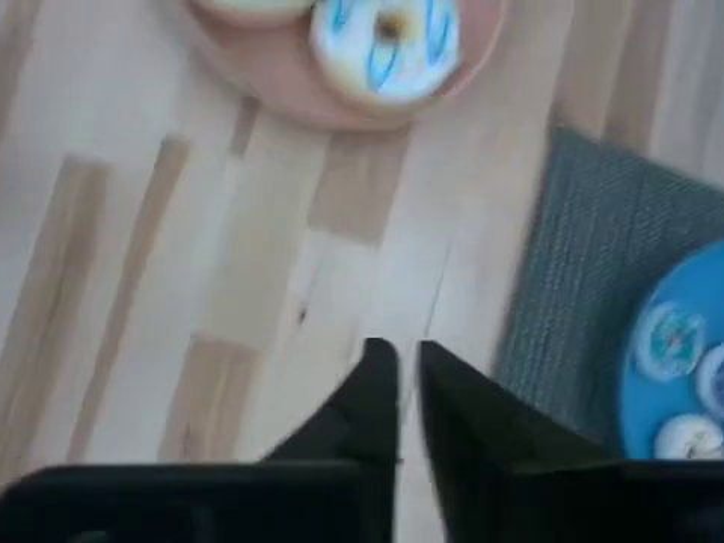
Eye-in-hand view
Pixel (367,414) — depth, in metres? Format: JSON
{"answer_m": 0.071}
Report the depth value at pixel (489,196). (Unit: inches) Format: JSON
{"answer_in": 12.0}
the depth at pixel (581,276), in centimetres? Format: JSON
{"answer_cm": 32.0}
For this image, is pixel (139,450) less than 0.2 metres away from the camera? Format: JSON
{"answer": false}
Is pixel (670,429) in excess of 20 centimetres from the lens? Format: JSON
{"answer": true}
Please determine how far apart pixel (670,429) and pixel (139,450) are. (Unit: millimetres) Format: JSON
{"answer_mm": 326}
